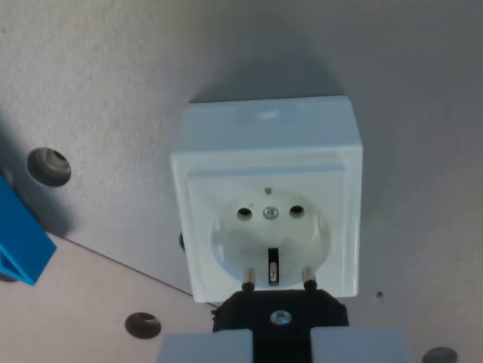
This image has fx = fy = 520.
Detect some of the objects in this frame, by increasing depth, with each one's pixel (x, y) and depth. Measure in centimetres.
1. white power socket: [272, 188]; 16.6 cm
2. blue plastic part: [26, 249]; 20.5 cm

